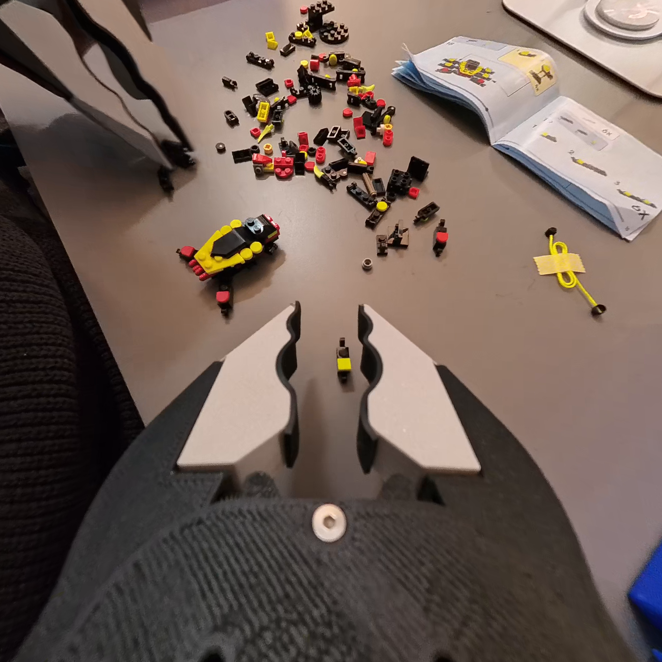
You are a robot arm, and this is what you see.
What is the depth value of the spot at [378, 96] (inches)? That's 10.6 inches.
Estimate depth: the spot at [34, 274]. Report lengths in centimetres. The spot at [34, 274] sits about 16.3 centimetres away.
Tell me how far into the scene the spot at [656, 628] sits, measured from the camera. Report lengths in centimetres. The depth is 13.6 centimetres.
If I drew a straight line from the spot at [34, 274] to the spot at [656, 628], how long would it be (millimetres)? About 379 millimetres.
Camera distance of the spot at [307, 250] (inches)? The camera is 8.3 inches from the spot at [307, 250].
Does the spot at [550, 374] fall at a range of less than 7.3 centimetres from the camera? No
